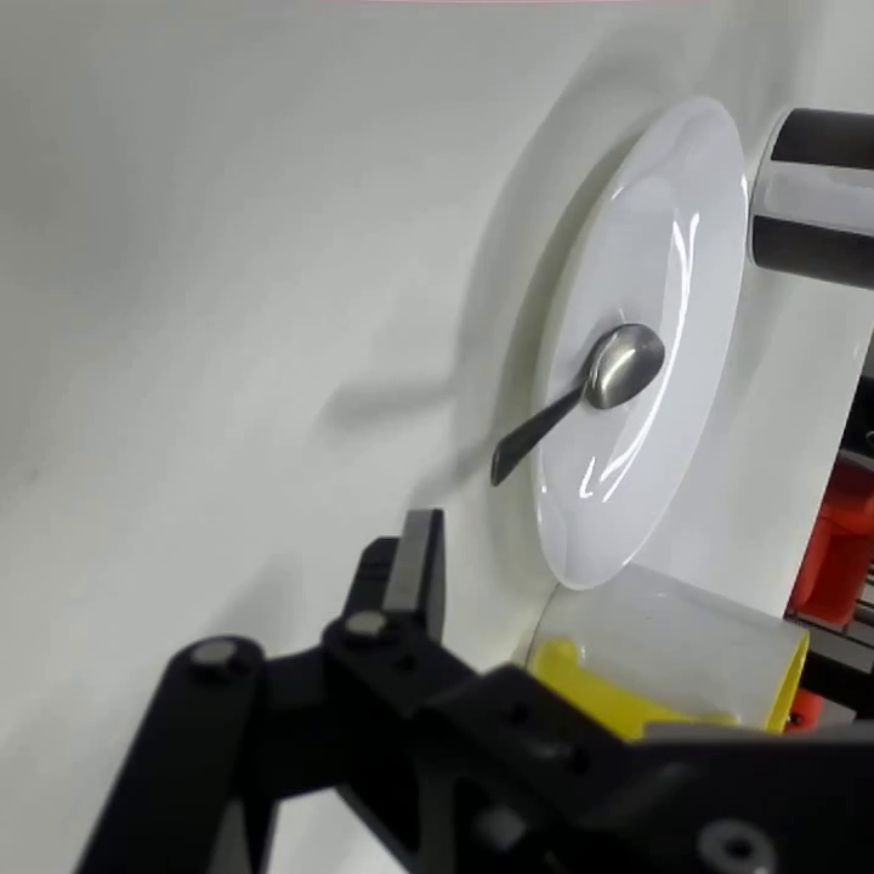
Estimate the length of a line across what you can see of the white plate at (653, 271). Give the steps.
Real size ≈ 18.1 cm
Edges: (567, 584), (706, 97)
Size in the image = √((706 - 567)² + (584 - 97)²) = 506 px
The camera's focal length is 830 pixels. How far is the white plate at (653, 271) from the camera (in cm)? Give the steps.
Depth = focal length · real size / size in the image = 830 · 18.1 / 506 = 29.7 cm
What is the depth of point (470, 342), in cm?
23.4
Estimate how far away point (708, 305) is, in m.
0.383
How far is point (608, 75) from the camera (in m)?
0.258
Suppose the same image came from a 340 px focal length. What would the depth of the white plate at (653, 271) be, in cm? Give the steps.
Depth = focal length · real size / size in the image = 340 · 18.1 / 506 = 12.2 cm
